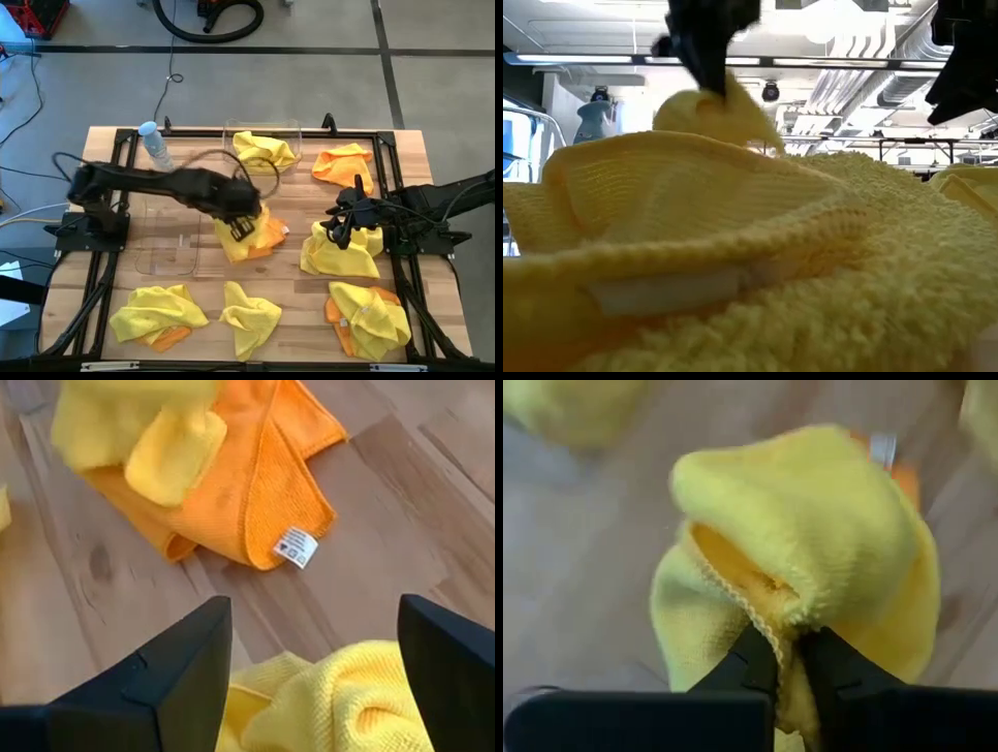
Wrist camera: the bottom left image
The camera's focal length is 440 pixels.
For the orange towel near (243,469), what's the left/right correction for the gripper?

Left by 0.034m.

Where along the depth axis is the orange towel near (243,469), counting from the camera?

0.293m.

